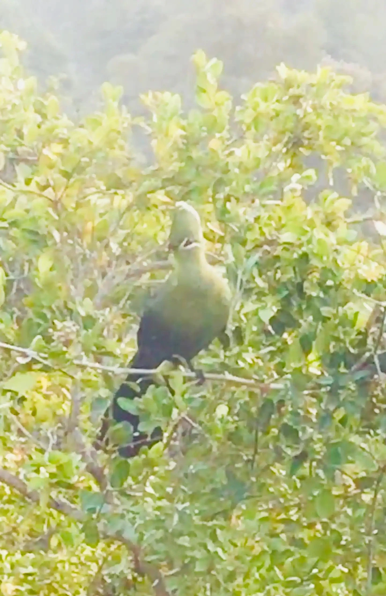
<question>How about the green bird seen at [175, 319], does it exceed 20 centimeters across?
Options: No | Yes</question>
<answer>No</answer>
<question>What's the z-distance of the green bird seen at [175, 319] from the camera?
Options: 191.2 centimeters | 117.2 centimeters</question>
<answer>191.2 centimeters</answer>
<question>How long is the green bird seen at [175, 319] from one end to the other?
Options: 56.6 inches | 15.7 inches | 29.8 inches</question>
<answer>15.7 inches</answer>
